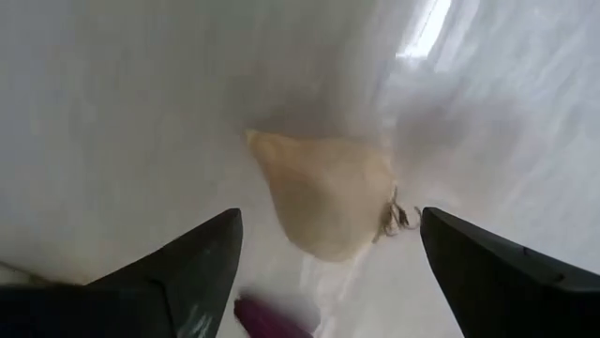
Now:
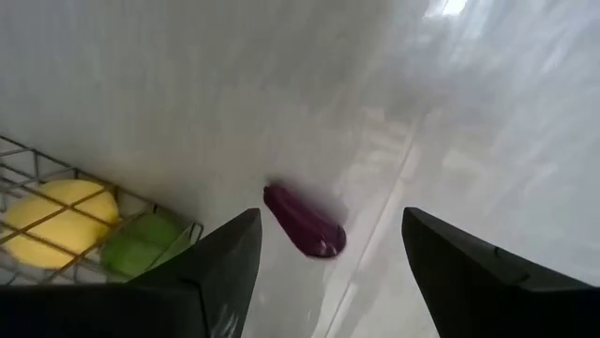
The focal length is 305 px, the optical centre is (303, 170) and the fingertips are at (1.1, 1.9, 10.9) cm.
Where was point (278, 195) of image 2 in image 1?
[248, 312]
